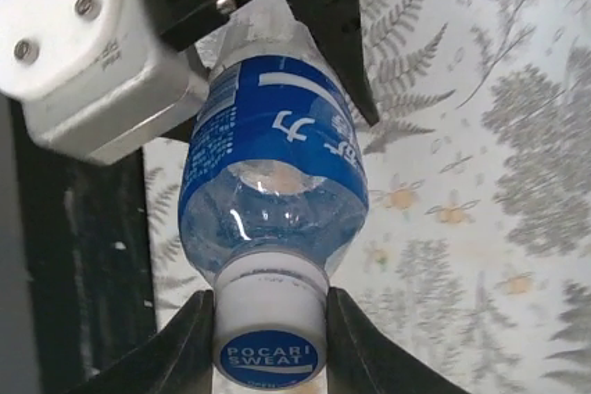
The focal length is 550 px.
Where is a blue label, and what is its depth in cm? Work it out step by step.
Pixel: (254, 351)
Opposite edges: (221, 359), (318, 359)
Span in the image = 318 - 221 = 97 px
True span: about 1.7 cm
Depth = focal length * true span / span in the image = 550 * 1.7 / 97 = 9.6 cm
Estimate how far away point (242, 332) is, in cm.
10.9
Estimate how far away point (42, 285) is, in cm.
46.9
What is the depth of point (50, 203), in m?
0.458
